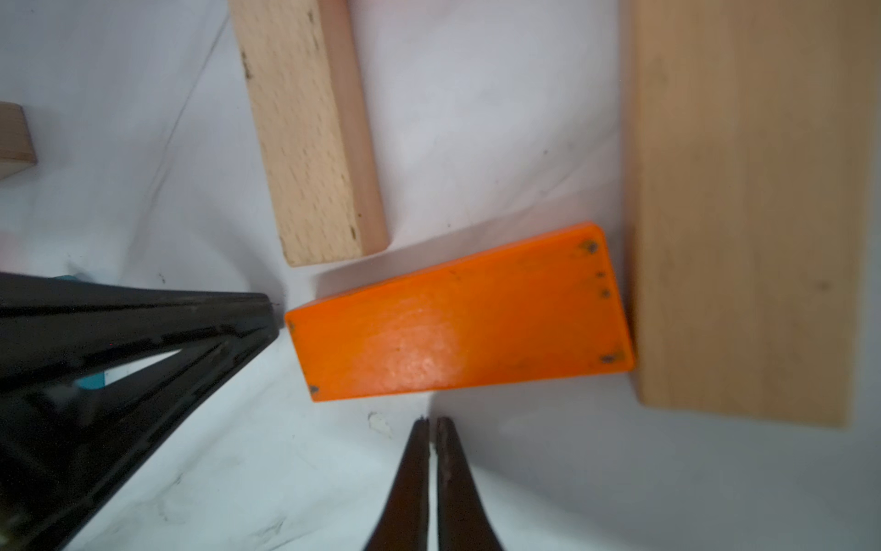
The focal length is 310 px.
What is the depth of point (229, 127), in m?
0.109
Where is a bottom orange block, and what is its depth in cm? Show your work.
Pixel: (458, 319)
Endpoints: (441, 263), (473, 386)
Apparent span = √((473 − 441)² + (386 − 263)²) = 127 px
Real span ≈ 3.0 cm
Depth = focal length × real span ÷ apparent span = 310 × 3.0 ÷ 127 = 7.3 cm
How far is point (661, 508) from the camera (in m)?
0.078
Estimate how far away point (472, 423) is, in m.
0.095
